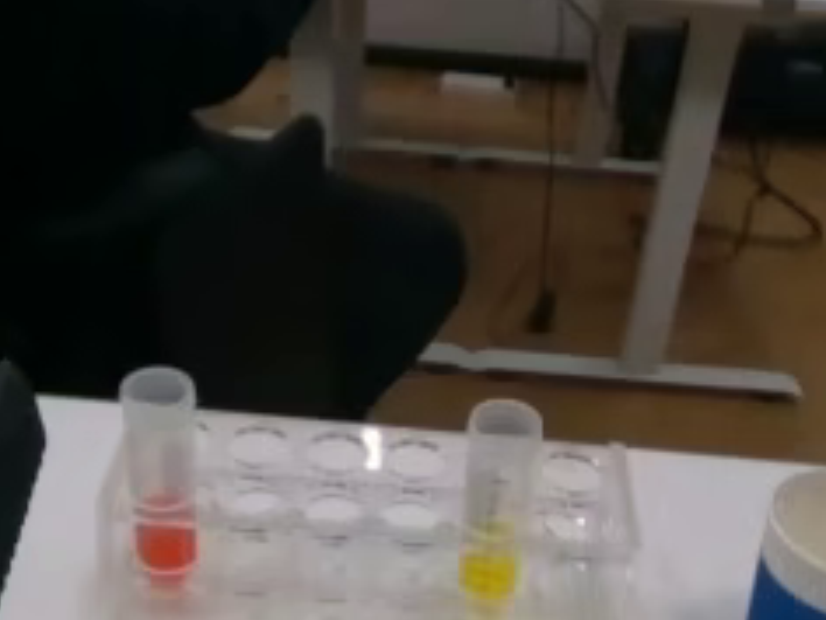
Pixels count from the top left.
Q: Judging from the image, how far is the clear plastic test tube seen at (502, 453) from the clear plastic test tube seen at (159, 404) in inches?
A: approximately 5.8 in
